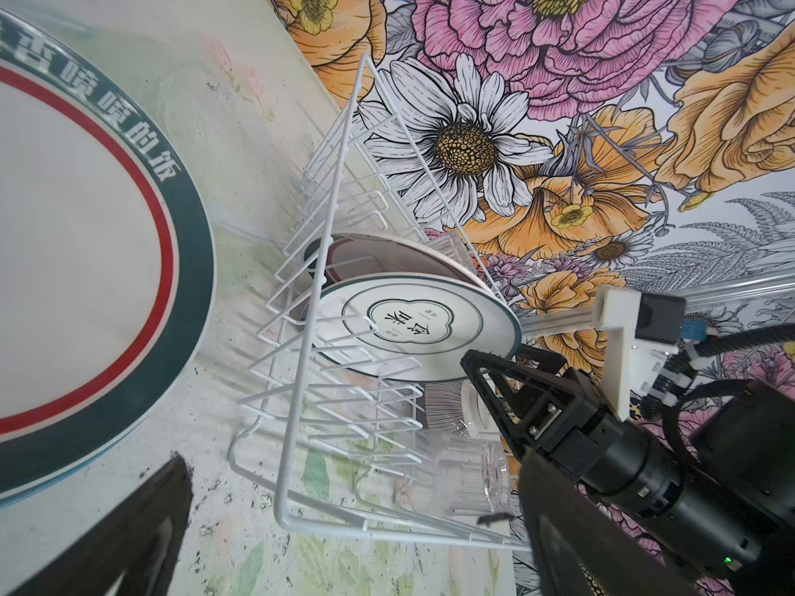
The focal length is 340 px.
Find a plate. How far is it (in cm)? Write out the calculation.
Position in the image: (52, 243)
Opposite edges: (53, 38), (53, 479)
Span in the image = 479 - 38 = 441 px
Actual span ~ 19.2 cm
Depth = focal length * actual span / span in the image = 340 * 19.2 / 441 = 14.8 cm
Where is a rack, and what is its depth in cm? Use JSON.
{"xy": [330, 410], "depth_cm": 31.6}
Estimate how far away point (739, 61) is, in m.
0.413
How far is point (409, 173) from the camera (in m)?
0.590
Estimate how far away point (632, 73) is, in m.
0.433
